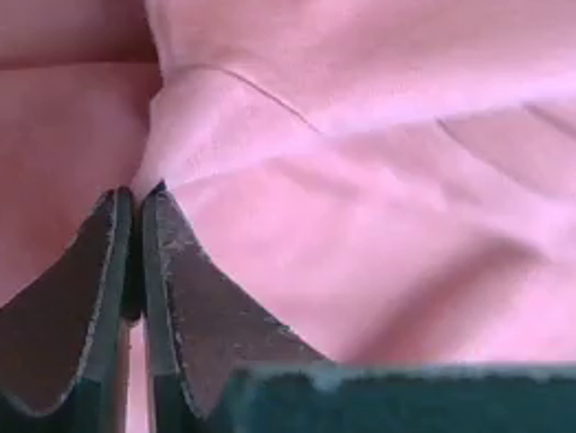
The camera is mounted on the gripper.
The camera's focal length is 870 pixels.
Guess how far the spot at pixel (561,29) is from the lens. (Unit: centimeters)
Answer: about 19.7 centimeters
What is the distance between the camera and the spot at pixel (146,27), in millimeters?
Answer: about 200 millimeters
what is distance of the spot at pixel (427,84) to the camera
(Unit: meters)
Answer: about 0.193 meters
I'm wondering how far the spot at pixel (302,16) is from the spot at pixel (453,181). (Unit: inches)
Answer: about 2.7 inches
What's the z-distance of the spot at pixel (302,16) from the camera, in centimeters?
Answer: about 18.7 centimeters
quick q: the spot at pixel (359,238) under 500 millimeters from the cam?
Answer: yep
